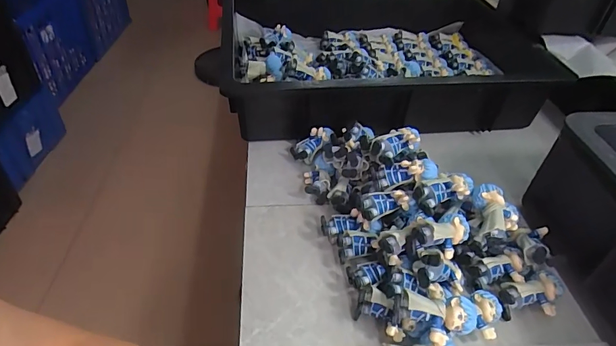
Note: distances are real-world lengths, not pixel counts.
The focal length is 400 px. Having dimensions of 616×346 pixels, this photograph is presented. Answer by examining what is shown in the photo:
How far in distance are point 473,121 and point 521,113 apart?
2.88 inches

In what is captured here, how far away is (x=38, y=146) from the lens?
1630 mm

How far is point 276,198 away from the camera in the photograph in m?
0.455

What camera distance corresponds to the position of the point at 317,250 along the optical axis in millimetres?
404

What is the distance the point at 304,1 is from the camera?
681 mm

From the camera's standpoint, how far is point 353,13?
721mm

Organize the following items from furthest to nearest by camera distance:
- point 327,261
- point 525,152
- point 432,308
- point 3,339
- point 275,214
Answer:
point 525,152
point 275,214
point 327,261
point 432,308
point 3,339

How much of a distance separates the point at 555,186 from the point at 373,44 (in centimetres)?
39.1

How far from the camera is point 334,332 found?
341 mm

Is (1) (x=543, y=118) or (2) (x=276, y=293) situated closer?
(2) (x=276, y=293)

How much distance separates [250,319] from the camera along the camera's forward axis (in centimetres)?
34.4

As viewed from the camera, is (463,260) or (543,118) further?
(543,118)

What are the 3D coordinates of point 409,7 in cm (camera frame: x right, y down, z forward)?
(19.2, -31.1, 75.4)

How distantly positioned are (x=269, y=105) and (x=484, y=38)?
468mm

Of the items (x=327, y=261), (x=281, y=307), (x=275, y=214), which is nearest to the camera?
(x=281, y=307)

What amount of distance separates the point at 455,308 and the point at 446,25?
60.4 centimetres

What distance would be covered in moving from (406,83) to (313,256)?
0.234m

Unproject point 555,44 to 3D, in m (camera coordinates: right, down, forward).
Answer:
(0.358, -0.186, 0.578)

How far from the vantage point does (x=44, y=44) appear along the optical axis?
6.372 feet

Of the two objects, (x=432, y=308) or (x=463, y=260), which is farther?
(x=463, y=260)

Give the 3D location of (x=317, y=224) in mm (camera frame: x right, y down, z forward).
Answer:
(10, 55, 428)

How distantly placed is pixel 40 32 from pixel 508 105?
7.114 feet

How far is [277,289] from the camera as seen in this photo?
368 mm
